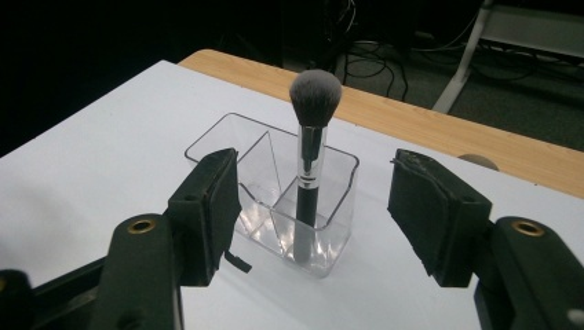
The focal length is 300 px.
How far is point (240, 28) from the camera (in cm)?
147.5
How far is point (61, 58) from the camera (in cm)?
84.7
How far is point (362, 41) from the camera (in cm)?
190.6
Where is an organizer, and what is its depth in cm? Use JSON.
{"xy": [265, 145], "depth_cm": 25.7}
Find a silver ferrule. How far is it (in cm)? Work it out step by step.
Location: (310, 134)
Opposite edges: (298, 156), (322, 156)
Size in pixels = 322 − 298 = 24 px
Real size ≈ 1.8 cm
Distance from the camera = focal length × real size / size in pixels = 300 × 1.8 / 24 = 22.5 cm
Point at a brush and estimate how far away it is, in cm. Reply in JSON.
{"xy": [314, 88], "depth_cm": 19.3}
